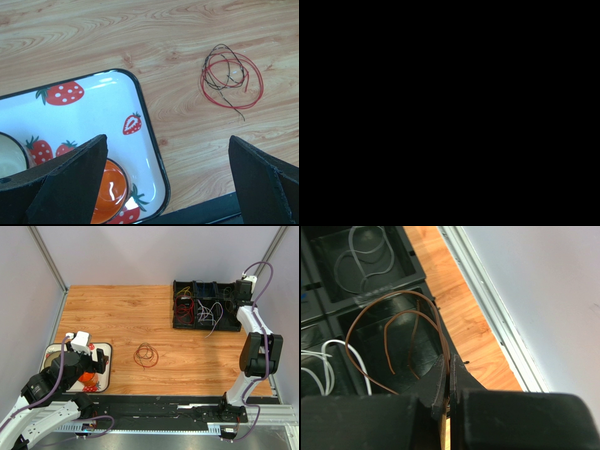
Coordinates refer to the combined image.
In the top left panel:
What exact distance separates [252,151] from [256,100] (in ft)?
1.13

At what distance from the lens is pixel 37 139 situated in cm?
39.3

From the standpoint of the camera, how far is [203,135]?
39.4 cm

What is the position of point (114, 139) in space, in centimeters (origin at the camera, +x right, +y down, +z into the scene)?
(-5.9, 4.8, 39.1)

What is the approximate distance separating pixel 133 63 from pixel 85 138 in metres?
0.17

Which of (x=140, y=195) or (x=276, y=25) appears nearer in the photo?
(x=140, y=195)

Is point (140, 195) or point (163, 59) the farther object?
point (163, 59)

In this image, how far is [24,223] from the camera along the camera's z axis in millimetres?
67

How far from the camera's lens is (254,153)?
103 millimetres

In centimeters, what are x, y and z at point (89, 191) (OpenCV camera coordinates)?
(-3.1, 4.1, 11.7)

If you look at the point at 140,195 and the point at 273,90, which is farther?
the point at 273,90

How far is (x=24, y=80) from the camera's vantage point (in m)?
0.42

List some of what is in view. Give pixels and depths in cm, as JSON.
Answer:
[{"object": "wood-grain table", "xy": [75, 35], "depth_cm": 44.9}, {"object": "glossy strawberry-print tray", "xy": [101, 106], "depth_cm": 40.6}]

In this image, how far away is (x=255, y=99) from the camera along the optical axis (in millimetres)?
411

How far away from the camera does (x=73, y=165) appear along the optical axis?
0.10 metres

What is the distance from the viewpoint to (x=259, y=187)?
93 mm

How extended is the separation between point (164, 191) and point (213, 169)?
9.3 cm

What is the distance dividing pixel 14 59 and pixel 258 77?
471 millimetres
